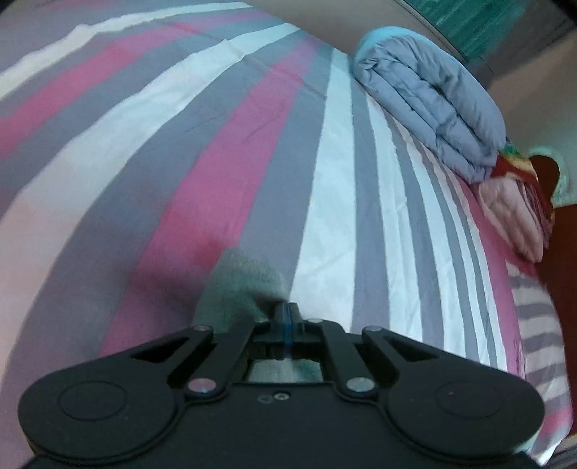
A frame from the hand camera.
Question: Not the pixel distance, the real one: how far is pixel (108, 308) from pixel (341, 339)? A rough figure will do.
Answer: Roughly 12 centimetres.

Question: i need the depth for pixel (341, 339)
A rough figure will do.
Answer: Roughly 9 centimetres.

Question: Which one is deeper in the image, pixel (226, 394) or pixel (418, 185)?
Answer: Pixel (418, 185).

